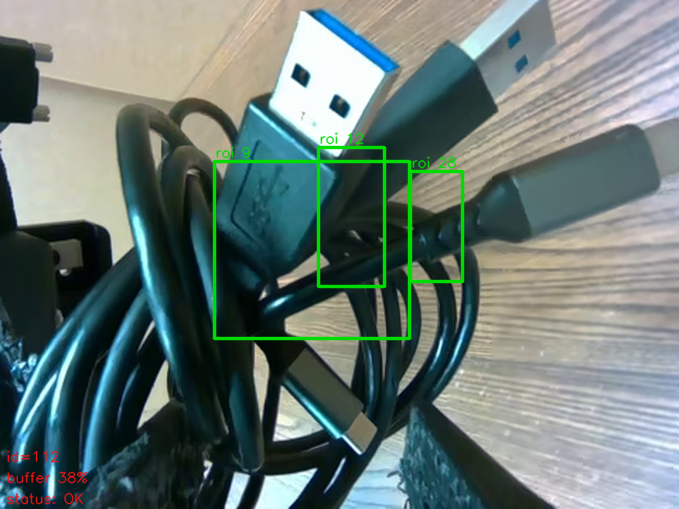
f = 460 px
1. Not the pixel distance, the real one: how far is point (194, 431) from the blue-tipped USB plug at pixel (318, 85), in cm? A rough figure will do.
7
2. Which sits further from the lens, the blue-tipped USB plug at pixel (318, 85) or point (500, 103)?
point (500, 103)
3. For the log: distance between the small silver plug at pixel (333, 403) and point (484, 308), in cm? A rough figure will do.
23
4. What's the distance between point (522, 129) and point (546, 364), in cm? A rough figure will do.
14
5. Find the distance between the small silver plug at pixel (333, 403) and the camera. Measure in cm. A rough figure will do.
11
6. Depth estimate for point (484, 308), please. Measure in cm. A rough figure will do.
32
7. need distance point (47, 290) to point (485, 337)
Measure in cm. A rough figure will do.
27
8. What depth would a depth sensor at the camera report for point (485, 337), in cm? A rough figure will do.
32
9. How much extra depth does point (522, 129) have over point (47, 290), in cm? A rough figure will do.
19
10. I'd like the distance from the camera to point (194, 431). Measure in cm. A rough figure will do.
8
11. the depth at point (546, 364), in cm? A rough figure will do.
28
